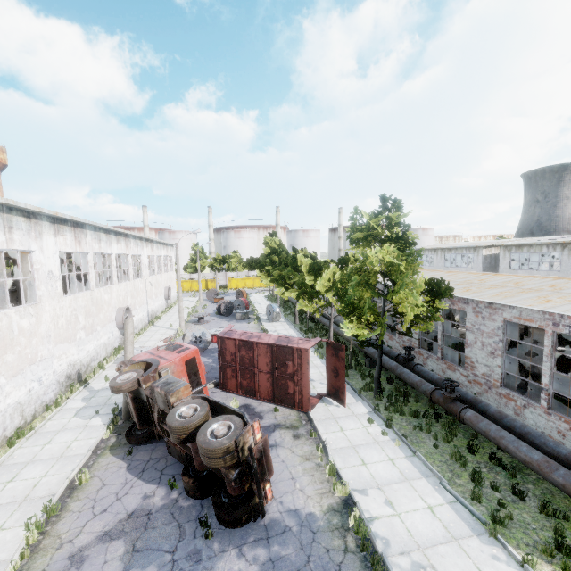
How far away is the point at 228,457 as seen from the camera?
7312 mm

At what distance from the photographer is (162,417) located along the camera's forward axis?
1052cm

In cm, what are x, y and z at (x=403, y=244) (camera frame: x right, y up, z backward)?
(532, 183, -1285)

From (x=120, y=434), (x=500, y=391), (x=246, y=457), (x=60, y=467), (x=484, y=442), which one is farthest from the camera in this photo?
(x=500, y=391)

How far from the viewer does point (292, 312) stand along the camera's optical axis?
36.7 metres

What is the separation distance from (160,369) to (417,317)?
455 inches

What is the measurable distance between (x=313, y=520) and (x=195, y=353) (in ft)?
26.0

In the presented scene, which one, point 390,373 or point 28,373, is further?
point 390,373

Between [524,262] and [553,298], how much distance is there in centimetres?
3221

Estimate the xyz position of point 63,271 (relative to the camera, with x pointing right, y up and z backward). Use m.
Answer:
(-34.07, 2.13, -43.88)

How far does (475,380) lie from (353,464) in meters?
8.45

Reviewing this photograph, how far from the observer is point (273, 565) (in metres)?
6.85

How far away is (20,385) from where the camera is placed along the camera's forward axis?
12.8 metres

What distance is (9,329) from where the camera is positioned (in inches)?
482

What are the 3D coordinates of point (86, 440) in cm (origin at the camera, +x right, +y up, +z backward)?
(-825, -643, -1186)

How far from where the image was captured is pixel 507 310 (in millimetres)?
12508

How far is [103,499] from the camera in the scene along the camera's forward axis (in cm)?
889

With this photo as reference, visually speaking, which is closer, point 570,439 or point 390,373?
point 570,439

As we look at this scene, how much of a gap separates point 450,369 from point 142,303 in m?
28.9

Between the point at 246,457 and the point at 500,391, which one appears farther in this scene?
the point at 500,391

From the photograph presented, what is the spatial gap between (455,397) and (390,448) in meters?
3.39

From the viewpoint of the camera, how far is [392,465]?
9.96 metres

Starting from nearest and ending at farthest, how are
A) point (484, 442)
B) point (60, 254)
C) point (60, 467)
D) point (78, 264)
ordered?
point (60, 467) < point (484, 442) < point (60, 254) < point (78, 264)
